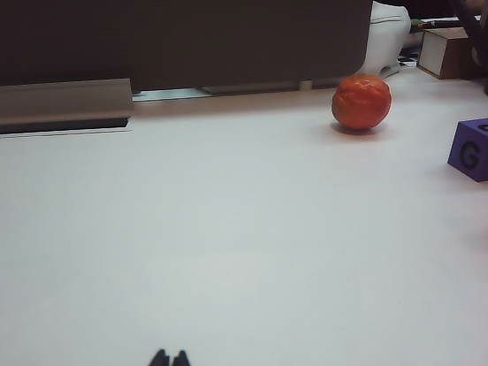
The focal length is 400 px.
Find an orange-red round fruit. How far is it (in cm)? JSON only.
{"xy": [362, 97], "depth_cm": 54.0}
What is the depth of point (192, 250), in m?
0.369
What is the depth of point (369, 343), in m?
0.272
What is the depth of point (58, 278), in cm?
34.8
